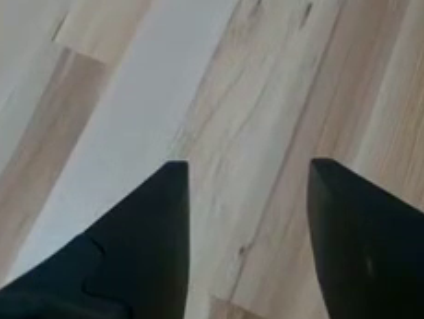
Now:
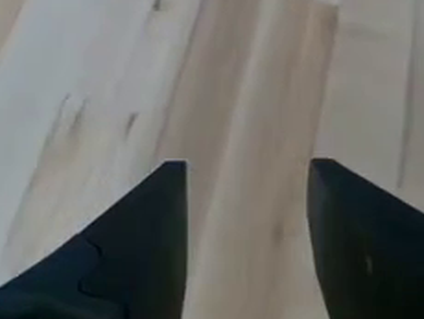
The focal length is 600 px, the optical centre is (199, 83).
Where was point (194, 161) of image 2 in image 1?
[364, 54]
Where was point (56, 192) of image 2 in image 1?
[236, 66]
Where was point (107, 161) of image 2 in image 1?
[284, 44]
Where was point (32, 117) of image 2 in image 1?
out of view
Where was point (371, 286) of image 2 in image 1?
on the gripper
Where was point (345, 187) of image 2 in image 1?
on the gripper
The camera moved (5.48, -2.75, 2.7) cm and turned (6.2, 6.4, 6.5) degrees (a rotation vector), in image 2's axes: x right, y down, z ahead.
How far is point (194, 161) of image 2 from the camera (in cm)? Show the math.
Match in image 1: (364, 54)
Lens distortion: small
With the camera's turn undone = (364, 54) rotated by (-6.2, -6.4, -6.5) degrees = (293, 105)
Parallax in x = 293 - 194 = 99 px
Pixels from centre = 293 - 199 = 94 px
Depth = (focal length * move right - pixels from centre * move ahead) / parallax = (600 * 5.48 - 94 * 2.7) / 99 = (3288 - 253.8) / 99 = 3034.2 / 99 = 30.6 cm
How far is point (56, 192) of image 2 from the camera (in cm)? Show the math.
Match in image 1: (236, 66)
Lens distortion: small
With the camera's turn undone = (236, 66) rotated by (-6.2, -6.4, -6.5) degrees = (171, 131)
Parallax in x = 171 - 56 = 115 px
Pixels from centre = 171 - 199 = -28 px
Depth = (focal length * move right - pixels from centre * move ahead) / parallax = (600 * 5.48 - (-28) * 2.7) / 115 = (3288 - (-75.6)) / 115 = 3363.6 / 115 = 29.2 cm
